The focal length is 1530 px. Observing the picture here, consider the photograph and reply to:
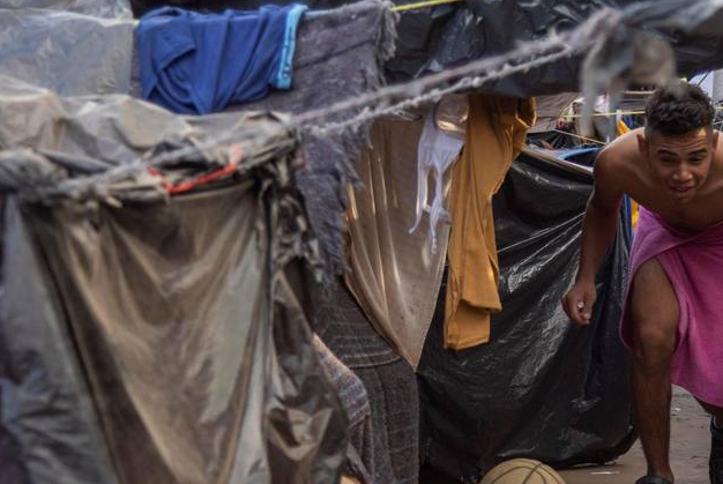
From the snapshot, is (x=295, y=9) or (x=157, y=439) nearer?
(x=157, y=439)

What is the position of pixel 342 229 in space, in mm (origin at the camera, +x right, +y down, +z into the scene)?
(-58, -39, 4823)

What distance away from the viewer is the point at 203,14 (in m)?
5.56

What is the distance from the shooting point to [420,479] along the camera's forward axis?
26.7 ft

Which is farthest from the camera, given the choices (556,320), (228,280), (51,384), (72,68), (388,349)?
(556,320)

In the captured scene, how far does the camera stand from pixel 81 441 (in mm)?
2766

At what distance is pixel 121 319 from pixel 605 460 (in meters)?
5.91

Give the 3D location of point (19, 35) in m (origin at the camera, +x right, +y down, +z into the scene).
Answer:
(-1.09, -0.65, 5.05)

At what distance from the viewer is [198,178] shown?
3.16m

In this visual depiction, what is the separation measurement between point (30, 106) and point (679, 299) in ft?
15.3

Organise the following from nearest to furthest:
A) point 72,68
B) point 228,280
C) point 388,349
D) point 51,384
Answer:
point 51,384, point 228,280, point 72,68, point 388,349

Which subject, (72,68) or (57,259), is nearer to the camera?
(57,259)

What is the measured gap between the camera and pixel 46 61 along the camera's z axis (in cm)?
503

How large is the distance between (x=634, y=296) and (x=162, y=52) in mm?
3163

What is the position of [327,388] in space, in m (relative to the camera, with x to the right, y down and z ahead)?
(-0.08, 0.36, 3.73)

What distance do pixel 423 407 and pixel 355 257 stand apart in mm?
2145

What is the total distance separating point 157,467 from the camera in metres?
3.02

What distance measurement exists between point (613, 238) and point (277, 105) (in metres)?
3.69

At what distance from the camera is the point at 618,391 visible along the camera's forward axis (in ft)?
27.6

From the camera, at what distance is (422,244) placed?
6.06m

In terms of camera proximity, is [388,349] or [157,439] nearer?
[157,439]

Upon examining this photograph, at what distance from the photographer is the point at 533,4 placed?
220 inches

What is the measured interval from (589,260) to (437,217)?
5.45ft
